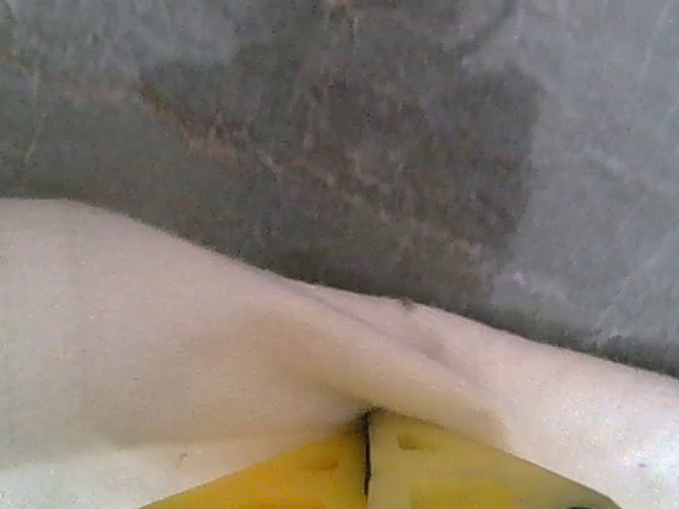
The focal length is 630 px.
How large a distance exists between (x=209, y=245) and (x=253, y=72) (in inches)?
0.91

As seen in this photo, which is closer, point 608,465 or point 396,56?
point 396,56

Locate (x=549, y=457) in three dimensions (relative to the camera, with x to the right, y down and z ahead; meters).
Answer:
(0.031, 0.029, 0.092)

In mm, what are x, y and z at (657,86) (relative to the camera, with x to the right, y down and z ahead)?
(36, -19, 69)

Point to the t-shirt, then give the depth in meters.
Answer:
(99,336), 0.082 meters

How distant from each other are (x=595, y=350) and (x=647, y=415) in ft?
0.042

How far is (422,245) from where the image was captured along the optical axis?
7.9 centimetres

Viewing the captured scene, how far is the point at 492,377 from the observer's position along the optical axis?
0.280 ft

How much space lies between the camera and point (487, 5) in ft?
0.211

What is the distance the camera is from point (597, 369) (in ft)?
0.285

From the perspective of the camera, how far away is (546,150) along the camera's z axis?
0.238ft

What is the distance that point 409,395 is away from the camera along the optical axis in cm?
8.2

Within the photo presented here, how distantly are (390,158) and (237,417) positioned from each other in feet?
0.133

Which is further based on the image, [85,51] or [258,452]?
[258,452]

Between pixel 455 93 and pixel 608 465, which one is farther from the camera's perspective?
pixel 608 465

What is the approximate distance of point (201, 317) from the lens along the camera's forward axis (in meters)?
0.080

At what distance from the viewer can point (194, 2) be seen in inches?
2.55

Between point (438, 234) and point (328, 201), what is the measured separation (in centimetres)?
1.4
